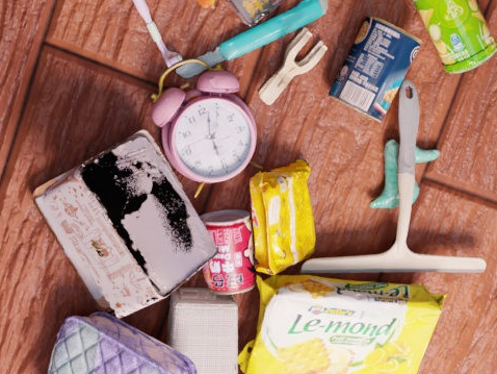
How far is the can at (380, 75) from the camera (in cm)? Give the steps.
Opposite edges: (394, 25), (354, 109)
Real size ≈ 11.3 cm
Size in pixels = √((394 - 354)² + (109 - 25)²) = 93 px
Focal length ≈ 950 px
Distance = focal length · real size / size in pixels = 950 · 11.3 / 93 = 115.4 cm
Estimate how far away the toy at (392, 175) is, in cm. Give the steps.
Opposite edges: (395, 139), (378, 208)
Real size ≈ 9.1 cm
Size in pixels = √((395 - 378)² + (208 - 139)²) = 71 px
Distance = focal length · real size / size in pixels = 950 · 9.1 / 71 = 121.8 cm
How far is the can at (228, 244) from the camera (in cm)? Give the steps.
Opposite edges: (225, 209), (230, 294)
Real size ≈ 10.6 cm
Size in pixels = √((230 - 225)² + (294 - 209)²) = 85 px
Distance = focal length · real size / size in pixels = 950 · 10.6 / 85 = 118.5 cm
